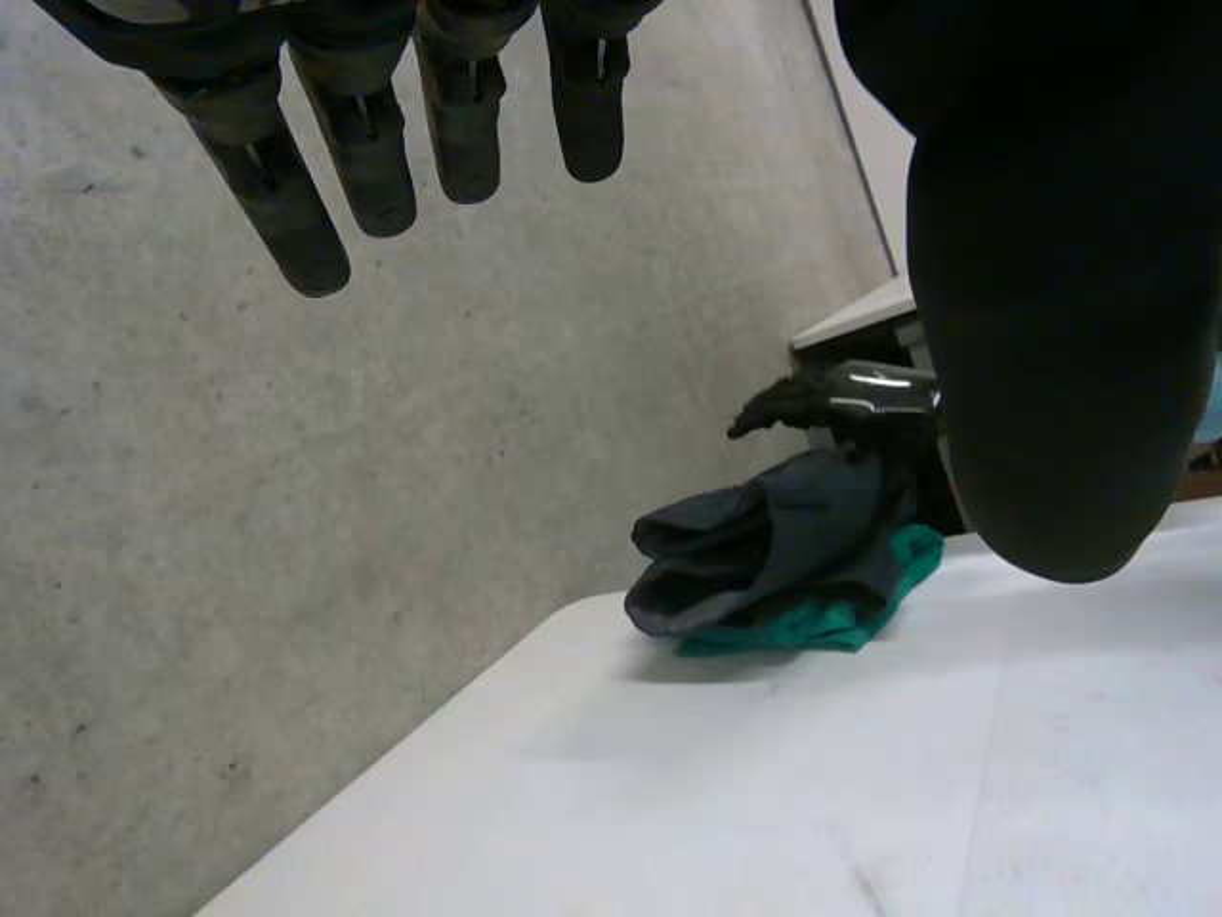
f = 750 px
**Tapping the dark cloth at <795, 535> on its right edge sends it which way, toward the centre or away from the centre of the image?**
toward the centre

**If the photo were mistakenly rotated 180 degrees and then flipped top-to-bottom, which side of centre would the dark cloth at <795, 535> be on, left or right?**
left

